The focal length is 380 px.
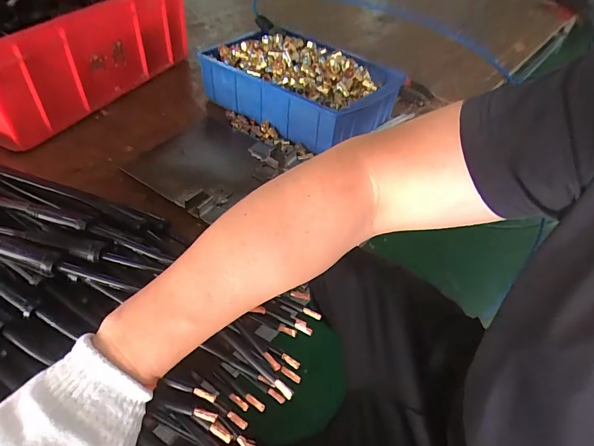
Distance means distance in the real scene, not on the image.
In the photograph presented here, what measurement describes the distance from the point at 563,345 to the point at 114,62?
2.323 feet

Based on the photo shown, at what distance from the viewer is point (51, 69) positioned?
540mm

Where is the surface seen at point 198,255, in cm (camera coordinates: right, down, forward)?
(-7.6, 2.5, 29.7)

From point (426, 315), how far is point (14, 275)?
21.34 inches

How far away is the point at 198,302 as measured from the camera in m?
0.288

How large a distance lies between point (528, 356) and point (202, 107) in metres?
0.603

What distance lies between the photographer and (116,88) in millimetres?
643

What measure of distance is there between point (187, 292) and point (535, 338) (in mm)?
261

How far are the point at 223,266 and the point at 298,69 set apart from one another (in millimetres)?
412

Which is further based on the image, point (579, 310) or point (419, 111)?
point (419, 111)

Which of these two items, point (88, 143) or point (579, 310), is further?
point (88, 143)

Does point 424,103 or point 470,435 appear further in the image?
point 424,103

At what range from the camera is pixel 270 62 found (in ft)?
2.019

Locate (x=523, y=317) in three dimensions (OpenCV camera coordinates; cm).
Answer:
(17.9, 7.5, 30.8)

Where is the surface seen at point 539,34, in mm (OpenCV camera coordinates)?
(675, -526, 1076)

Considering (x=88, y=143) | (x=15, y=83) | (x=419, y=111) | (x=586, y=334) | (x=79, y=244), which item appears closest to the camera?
(x=586, y=334)

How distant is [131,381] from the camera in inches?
10.68

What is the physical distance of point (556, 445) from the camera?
0.848 feet

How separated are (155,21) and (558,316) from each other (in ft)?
2.464

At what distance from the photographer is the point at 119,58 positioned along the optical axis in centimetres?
64.4

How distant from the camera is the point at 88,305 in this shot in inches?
13.69

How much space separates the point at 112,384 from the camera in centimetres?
26.5

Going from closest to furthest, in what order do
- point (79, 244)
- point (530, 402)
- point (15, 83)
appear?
point (530, 402)
point (79, 244)
point (15, 83)
